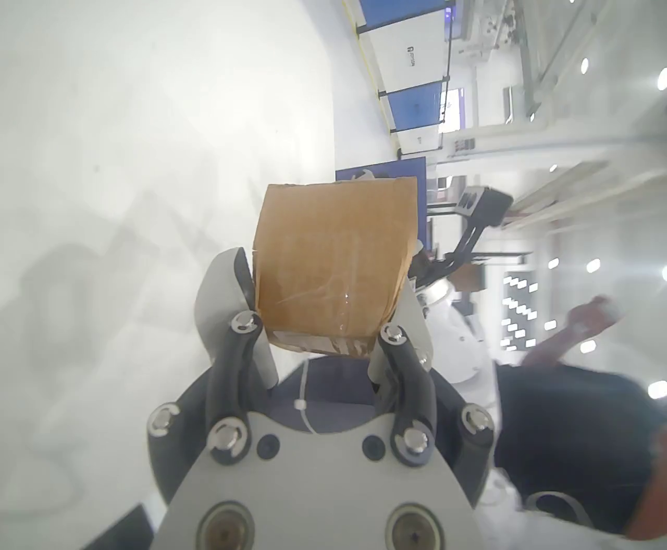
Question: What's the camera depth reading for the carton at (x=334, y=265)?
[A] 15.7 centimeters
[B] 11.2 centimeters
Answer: [B]

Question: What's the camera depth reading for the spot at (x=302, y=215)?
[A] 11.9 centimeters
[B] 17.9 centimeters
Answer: [A]

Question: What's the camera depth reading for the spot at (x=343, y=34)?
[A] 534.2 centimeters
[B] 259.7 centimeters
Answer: [B]

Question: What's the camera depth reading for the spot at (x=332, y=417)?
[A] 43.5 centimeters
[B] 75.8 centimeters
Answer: [B]

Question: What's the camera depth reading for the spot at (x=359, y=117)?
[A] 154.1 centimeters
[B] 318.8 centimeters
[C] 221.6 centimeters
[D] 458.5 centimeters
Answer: [B]

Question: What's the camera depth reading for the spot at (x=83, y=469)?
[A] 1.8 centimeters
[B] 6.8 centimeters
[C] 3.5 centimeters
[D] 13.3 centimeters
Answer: [D]

